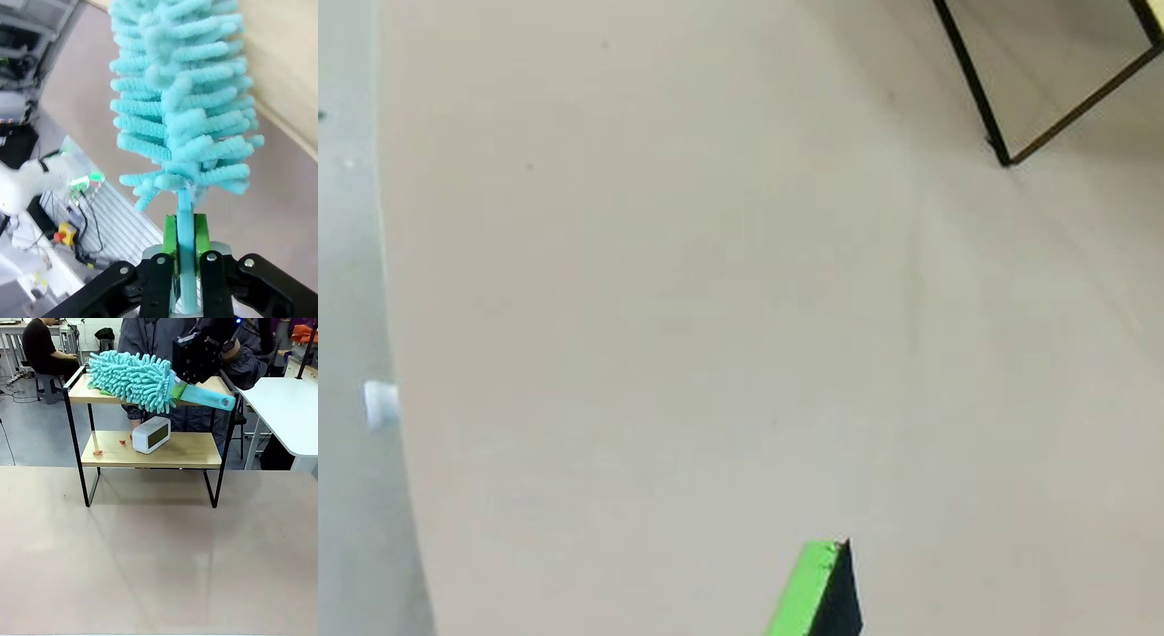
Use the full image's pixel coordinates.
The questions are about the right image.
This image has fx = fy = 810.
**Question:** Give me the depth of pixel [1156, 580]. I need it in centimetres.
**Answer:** 51.7 cm

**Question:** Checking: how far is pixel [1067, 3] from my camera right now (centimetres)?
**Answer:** 74.5 cm

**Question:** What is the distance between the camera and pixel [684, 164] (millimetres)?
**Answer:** 487 mm

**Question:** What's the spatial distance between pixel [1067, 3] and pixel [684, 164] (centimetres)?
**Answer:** 50.4 cm

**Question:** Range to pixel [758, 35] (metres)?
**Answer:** 0.551 m

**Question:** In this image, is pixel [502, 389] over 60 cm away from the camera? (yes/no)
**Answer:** no

